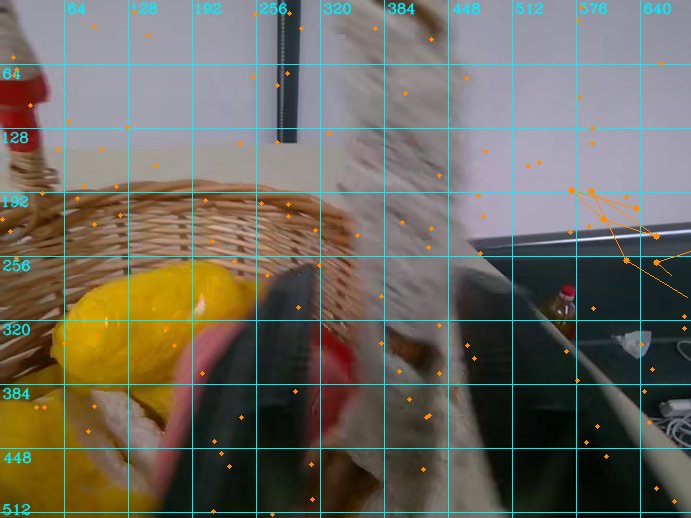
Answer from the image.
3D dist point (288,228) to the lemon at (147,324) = 9cm.
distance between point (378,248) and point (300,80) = 76cm.
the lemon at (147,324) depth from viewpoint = 17cm.
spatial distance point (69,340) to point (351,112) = 16cm.
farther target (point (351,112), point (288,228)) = Point (288,228).
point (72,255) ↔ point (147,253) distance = 3cm.
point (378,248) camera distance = 8cm.
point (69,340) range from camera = 17cm.
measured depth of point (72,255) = 21cm.
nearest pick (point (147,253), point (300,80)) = Point (147,253).
